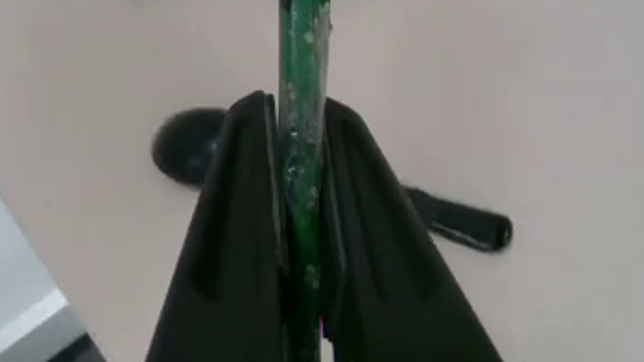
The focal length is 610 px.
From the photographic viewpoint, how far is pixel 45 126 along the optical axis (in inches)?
11.69

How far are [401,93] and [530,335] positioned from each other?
0.144m

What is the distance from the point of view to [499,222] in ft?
1.076

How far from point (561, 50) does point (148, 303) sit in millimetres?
299

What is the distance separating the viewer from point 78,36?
321mm

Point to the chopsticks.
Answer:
(305, 23)

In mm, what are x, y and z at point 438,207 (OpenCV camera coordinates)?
(59, 13, 325)

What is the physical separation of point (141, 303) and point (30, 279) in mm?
441

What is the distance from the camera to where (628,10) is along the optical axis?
1.415ft

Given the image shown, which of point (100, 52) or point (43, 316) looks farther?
point (43, 316)

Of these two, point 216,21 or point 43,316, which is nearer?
point 216,21

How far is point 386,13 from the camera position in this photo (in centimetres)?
38.0

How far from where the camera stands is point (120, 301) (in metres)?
0.275

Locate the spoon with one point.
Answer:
(202,143)

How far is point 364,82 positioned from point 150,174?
0.136 metres

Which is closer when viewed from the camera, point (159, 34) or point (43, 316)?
point (159, 34)

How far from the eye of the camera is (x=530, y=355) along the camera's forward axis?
0.319 m

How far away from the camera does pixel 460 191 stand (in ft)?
1.127

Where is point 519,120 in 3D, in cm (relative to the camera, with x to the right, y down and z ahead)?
(11.5, -3.6, 37.2)
